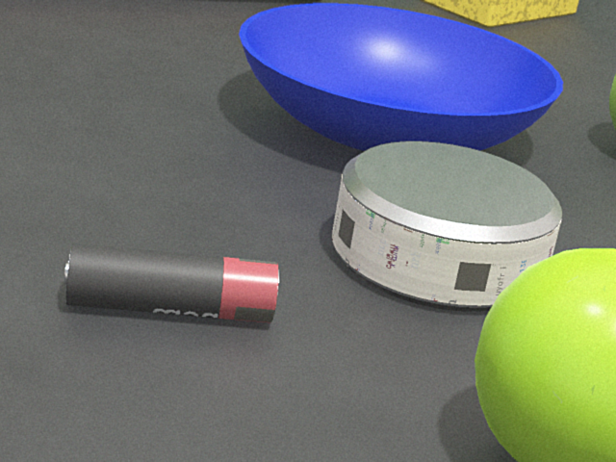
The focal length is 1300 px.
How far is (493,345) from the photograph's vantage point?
1.216 feet

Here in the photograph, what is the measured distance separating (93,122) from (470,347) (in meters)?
0.224

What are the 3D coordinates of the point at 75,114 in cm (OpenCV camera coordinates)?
(-10.6, -5.4, 59.5)

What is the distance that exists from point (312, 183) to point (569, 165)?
0.141 metres

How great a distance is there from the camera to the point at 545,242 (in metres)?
0.477

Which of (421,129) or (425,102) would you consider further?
(425,102)

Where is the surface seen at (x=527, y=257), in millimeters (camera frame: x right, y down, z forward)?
(80, 10, 473)

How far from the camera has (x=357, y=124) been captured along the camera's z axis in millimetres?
562

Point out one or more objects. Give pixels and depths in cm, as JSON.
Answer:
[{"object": "bowl", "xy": [397, 75], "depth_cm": 67.8}, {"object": "battery", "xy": [171, 283], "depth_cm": 43.2}, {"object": "can", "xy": [442, 223], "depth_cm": 46.1}]

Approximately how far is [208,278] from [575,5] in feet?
1.718

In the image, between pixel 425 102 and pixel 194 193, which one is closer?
pixel 194 193

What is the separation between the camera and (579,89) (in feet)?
2.424

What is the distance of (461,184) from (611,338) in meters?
0.155

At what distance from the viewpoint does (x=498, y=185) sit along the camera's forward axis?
0.499 metres

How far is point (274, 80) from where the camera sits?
575 millimetres

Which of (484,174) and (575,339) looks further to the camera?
(484,174)

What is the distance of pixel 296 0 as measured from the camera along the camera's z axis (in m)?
0.819

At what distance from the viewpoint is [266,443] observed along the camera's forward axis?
385 millimetres
